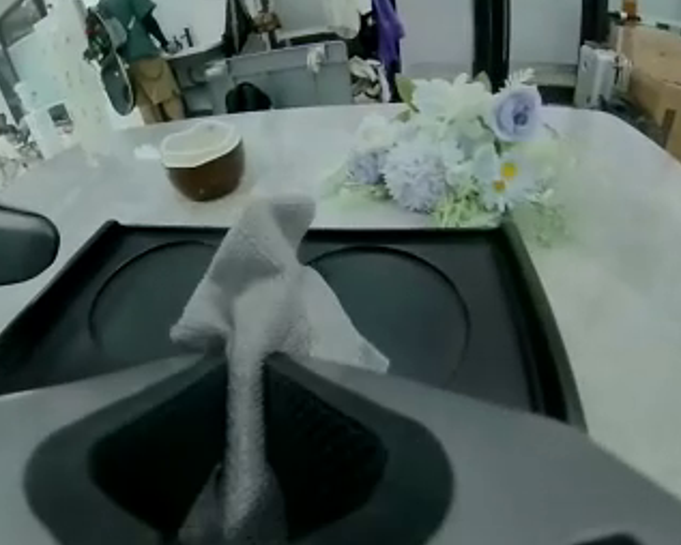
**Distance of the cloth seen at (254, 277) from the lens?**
About 0.12 m

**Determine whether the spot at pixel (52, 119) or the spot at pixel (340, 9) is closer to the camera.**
The spot at pixel (340, 9)

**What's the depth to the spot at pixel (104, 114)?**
About 2.30 m

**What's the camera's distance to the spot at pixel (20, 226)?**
About 0.08 m

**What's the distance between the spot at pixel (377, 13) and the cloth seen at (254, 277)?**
About 2.35 m

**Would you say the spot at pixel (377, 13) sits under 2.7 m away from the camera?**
Yes

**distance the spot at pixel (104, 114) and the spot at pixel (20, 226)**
About 3.40 m

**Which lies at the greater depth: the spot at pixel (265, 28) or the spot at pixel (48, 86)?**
The spot at pixel (48, 86)

